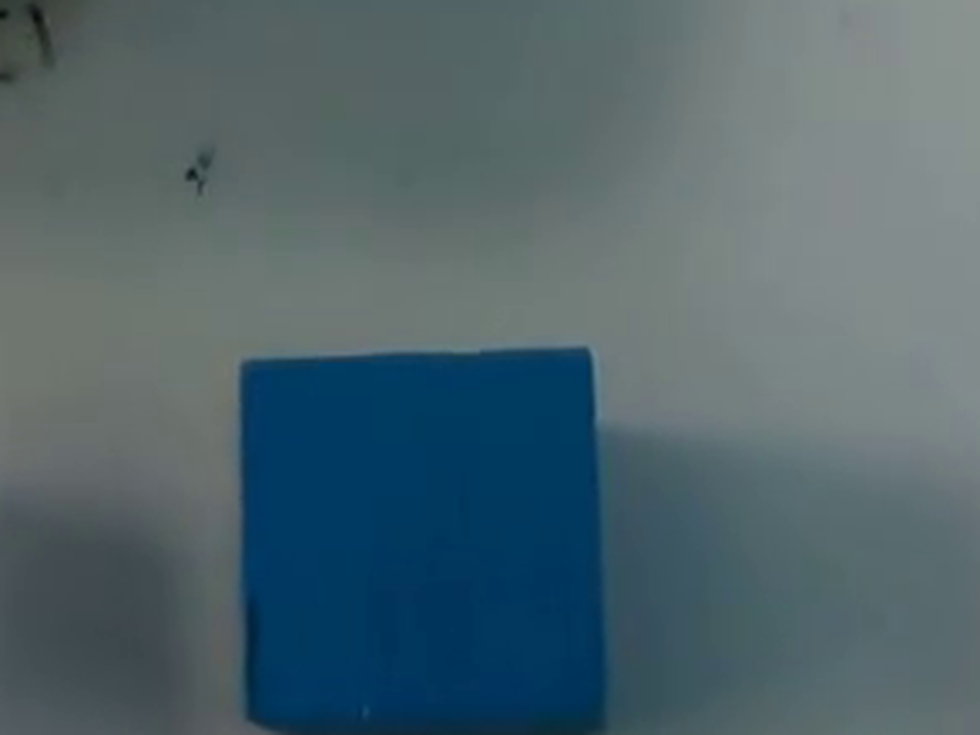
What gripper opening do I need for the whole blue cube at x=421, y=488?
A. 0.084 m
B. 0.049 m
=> B
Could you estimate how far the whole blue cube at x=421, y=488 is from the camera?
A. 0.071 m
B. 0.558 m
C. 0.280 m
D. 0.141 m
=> C
